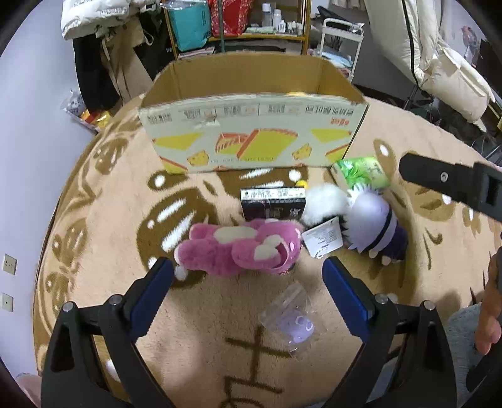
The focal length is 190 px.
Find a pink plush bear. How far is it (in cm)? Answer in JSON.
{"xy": [267, 245], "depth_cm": 15.4}
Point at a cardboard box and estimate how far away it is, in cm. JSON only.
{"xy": [220, 111], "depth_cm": 16.5}
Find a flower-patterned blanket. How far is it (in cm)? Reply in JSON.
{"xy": [122, 214], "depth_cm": 23.1}
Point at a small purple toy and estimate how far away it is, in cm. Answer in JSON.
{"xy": [373, 230], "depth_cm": 17.5}
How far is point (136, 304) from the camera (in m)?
0.064
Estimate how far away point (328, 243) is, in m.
0.194
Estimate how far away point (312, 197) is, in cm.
19.6
